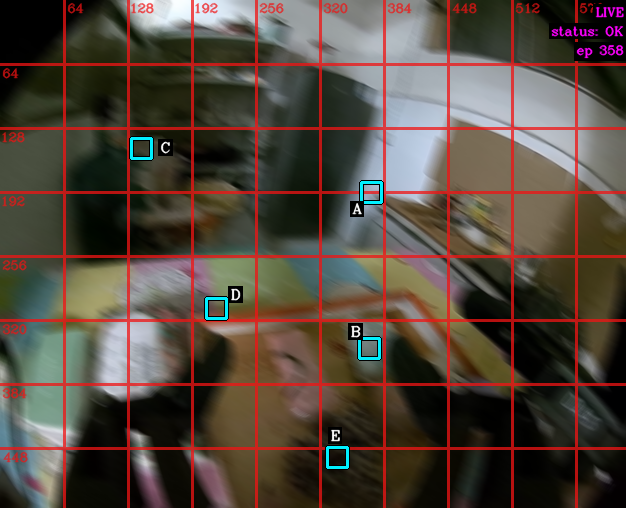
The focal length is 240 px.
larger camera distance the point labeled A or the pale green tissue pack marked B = point labeled A
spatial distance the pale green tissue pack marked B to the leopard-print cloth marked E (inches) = 4.7
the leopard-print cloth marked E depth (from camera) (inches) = 5.5
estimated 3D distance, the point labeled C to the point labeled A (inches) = 69.2
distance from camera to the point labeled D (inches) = 10.8
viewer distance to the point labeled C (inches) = 31.4
